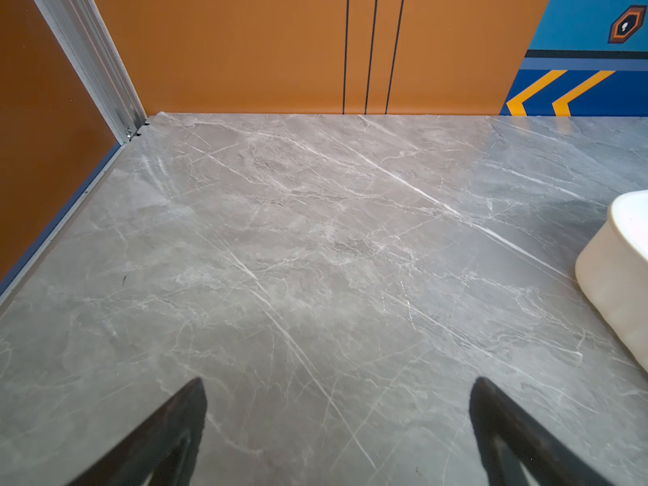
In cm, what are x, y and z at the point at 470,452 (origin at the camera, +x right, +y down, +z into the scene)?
(8.8, 11.7, 15.8)

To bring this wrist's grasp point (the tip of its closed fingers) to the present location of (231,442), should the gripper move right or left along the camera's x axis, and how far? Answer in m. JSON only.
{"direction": "left", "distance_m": 0.059}

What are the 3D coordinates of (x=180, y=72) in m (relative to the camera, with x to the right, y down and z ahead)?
(-0.212, -0.236, 0.415)

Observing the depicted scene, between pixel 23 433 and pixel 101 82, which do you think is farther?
pixel 101 82

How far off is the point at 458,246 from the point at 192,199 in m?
0.279

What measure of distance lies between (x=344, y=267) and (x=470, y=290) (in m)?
0.110

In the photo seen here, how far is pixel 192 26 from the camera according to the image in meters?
0.377

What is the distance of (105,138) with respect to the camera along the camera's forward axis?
0.419m

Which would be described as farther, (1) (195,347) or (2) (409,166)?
(2) (409,166)

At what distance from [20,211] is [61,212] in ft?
0.135

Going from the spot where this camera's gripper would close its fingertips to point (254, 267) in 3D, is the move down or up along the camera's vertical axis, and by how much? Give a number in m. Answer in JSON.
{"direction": "up", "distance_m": 0.030}

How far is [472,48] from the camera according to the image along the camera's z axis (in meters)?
0.391

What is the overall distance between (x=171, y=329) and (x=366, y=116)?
0.369 m

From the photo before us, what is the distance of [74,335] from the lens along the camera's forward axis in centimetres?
21.0

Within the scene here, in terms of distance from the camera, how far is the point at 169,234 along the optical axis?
10.66 inches

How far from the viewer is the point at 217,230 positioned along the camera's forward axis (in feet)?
0.896

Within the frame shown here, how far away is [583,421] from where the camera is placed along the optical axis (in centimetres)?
16.5

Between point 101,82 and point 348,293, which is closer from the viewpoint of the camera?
point 348,293

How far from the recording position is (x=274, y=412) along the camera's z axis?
0.176 metres

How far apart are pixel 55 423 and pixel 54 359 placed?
0.043m

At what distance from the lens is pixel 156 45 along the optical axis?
0.392 metres

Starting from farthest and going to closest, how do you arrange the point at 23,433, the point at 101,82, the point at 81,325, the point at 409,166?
the point at 101,82
the point at 409,166
the point at 81,325
the point at 23,433

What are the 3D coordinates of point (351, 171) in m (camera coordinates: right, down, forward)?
(0.034, -0.082, 0.331)

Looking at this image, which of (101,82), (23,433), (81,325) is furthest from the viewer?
(101,82)

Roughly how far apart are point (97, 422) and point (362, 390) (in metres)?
0.162

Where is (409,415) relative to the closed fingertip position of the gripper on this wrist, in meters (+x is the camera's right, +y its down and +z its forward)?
(0.049, 0.053, 0.077)

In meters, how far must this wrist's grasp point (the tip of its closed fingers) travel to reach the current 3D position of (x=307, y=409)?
0.096
